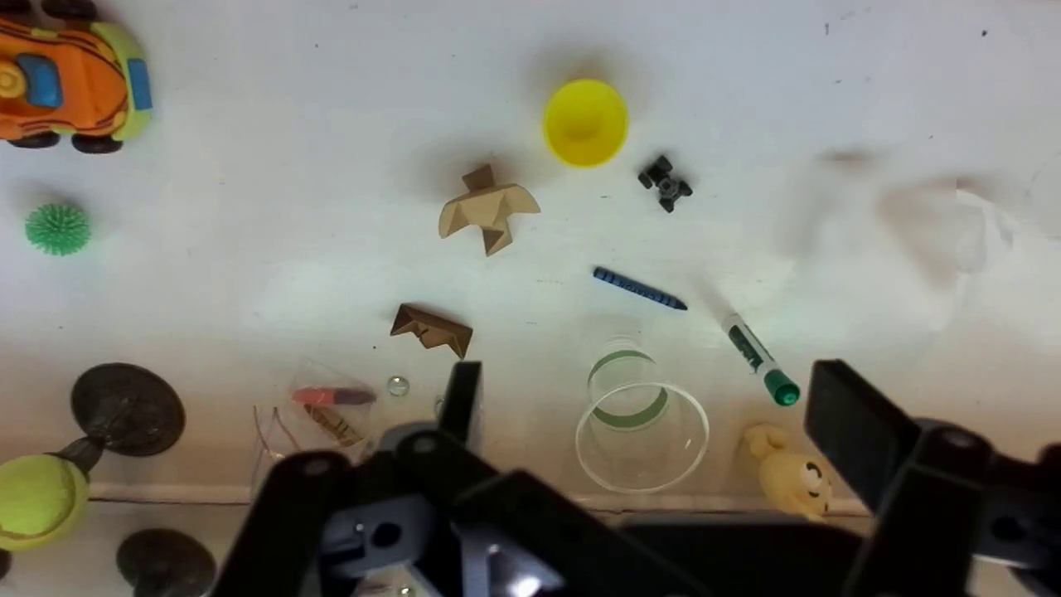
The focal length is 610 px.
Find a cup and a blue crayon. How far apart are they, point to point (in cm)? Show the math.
Cup: at (642, 432), depth ≈ 54.5 cm
Blue crayon: at (602, 274), depth ≈ 48.8 cm
Gap in the image plane ≈ 14.5 cm
Depth gap = 54.5 − 48.8 = 5.7 cm
Straight-line distance = √(gap in the image plane² + depth gap²) = √(14.5² + 5.7²) = 15.6 cm
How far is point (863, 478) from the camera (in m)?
0.134
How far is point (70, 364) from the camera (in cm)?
52.2
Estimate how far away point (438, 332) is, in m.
0.492
